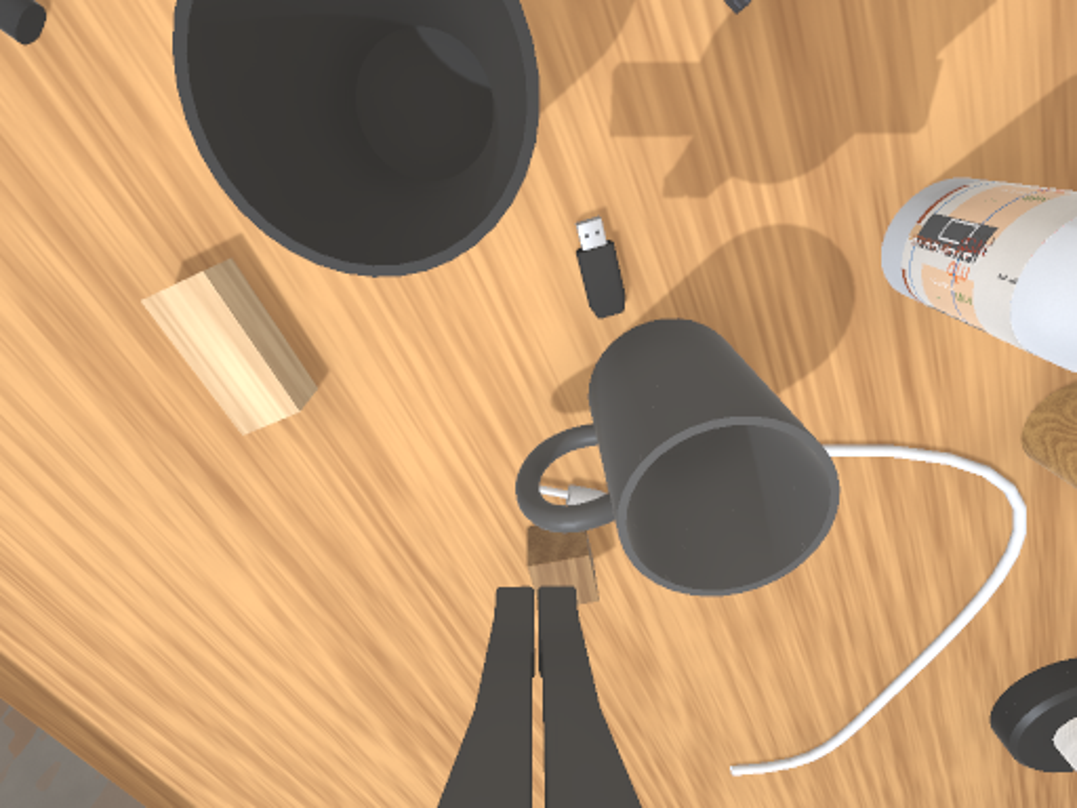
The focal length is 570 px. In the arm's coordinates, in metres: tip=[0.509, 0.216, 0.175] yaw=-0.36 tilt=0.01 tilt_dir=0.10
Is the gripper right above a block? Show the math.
Block: pixel (232, 346)
Spot straight below the gripper: (530, 345)
Gap right in the image ~ -0.120 m
Gap up in the image ~ 0.009 m
Image right, in the arm's axes = (cos(yaw), sin(yaw)) = (cos(-0.36), sin(-0.36)) = (0.936, -0.352)
Image up, in the arm's axes = (-sin(yaw), cos(yaw)) = (0.352, 0.936)
Move = gap right * image right + gap up * image up = -0.120 * (0.936, -0.352) + 0.009 * (0.352, 0.936) = (-0.109, 0.051) m
New position = tip + move = (0.509, 0.216) + (-0.109, 0.051) = (0.400, 0.267) m
Distance to move = sqrt((-0.109)**2 + 0.051**2) = 0.120 m
Lined up (within 0.02 m)? 0.120 >= 0.02, so no
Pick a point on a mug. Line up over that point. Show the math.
Mug: pixel (703, 487)
Spot straight below the gripper: (530, 345)
Gap right in the image ~ 0.076 m
Gap up in the image ~ -0.055 m
Image right, in the arm's axes = (cos(yaw), sin(yaw)) = (cos(-0.36), sin(-0.36)) = (0.936, -0.352)
Image up, in the arm's axes = (-sin(yaw), cos(yaw)) = (0.352, 0.936)
Move = gap right * image right + gap up * image up = 0.076 * (0.936, -0.352) + (-0.055) * (0.352, 0.936) = (0.052, -0.078) m
New position = tip + move = (0.509, 0.216) + (0.052, -0.078) = (0.561, 0.138) m
Distance to move = sqrt(0.052**2 + (-0.078)**2) = 0.094 m
Lined up before moving (within 0.02 m)? 0.094 >= 0.02, so no
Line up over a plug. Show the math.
Plug: pixel (600, 270)
Spot straight below the gripper: (530, 345)
Gap right in the image ~ 0.029 m
Gap up in the image ~ 0.036 m
Image right, in the arm's axes = (cos(yaw), sin(yaw)) = (cos(-0.36), sin(-0.36)) = (0.936, -0.352)
Image up, in the arm's axes = (-sin(yaw), cos(yaw)) = (0.352, 0.936)
Move = gap right * image right + gap up * image up = 0.029 * (0.936, -0.352) + 0.036 * (0.352, 0.936) = (0.040, 0.023) m
New position = tip + move = (0.509, 0.216) + (0.040, 0.023) = (0.549, 0.239) m
Distance to move = sqrt(0.040**2 + 0.023**2) = 0.046 m
Lined up before moving (within 0.02 m)? 0.046 >= 0.02, so no
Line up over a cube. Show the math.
Cube: pixel (562, 562)
Spot straight below the gripper: (530, 345)
Gap right in the image ~ 0.015 m
Gap up in the image ~ -0.101 m
Image right, in the arm's axes = (cos(yaw), sin(yaw)) = (cos(-0.36), sin(-0.36)) = (0.936, -0.352)
Image up, in the arm's axes = (-sin(yaw), cos(yaw)) = (0.352, 0.936)
Move = gap right * image right + gap up * image up = 0.015 * (0.936, -0.352) + (-0.101) * (0.352, 0.936) = (-0.022, -0.100) m
New position = tip + move = (0.509, 0.216) + (-0.022, -0.100) = (0.487, 0.116) m
Distance to move = sqrt((-0.022)**2 + (-0.100)**2) = 0.102 m
Lined up before moving (within 0.02 m)? 0.102 >= 0.02, so no
